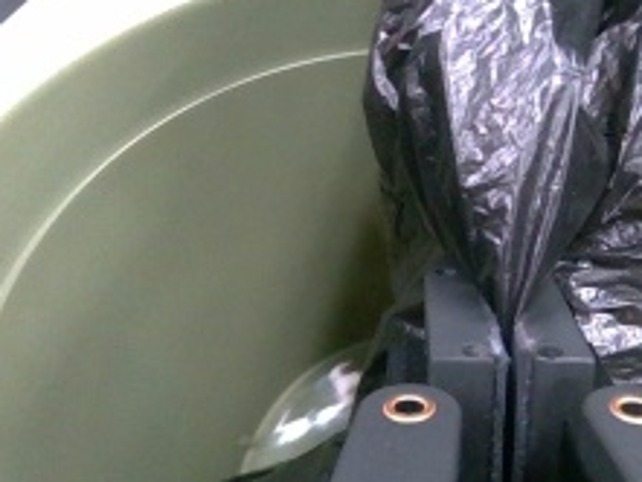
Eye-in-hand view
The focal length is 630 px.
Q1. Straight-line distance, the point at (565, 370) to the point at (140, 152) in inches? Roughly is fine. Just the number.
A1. 6

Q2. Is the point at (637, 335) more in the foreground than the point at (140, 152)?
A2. yes

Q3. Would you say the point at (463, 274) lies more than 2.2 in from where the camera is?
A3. yes

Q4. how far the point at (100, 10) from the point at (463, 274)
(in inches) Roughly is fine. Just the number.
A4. 21

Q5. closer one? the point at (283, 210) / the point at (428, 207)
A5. point at (428, 207)

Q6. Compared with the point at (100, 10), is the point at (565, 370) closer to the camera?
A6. yes

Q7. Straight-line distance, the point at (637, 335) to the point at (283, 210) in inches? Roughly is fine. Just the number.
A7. 6

